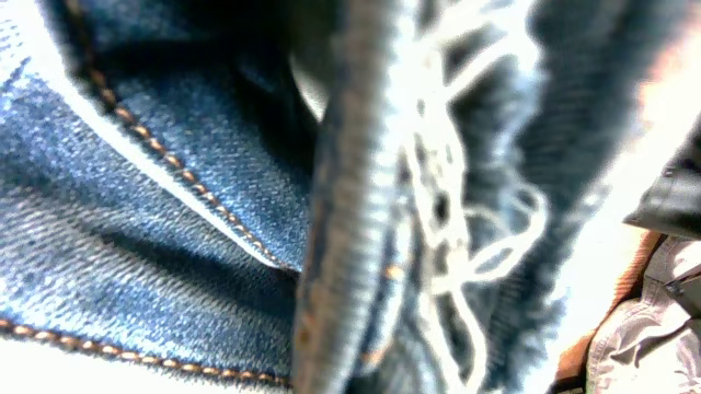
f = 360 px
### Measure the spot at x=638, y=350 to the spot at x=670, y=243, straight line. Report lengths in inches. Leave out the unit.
6.4

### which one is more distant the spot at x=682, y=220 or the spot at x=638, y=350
spot at x=638, y=350

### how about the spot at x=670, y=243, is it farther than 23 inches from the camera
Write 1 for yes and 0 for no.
0

